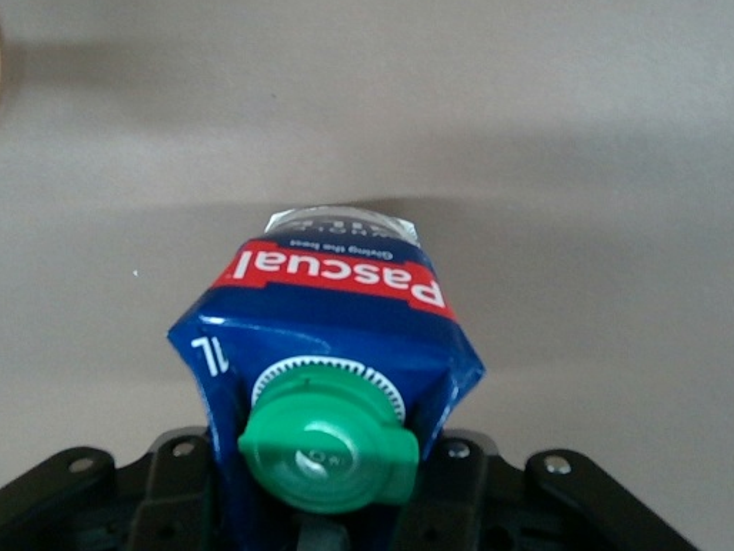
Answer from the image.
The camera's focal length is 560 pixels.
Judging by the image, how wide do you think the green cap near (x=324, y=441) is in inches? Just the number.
1.3
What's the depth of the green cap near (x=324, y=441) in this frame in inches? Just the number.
4.1
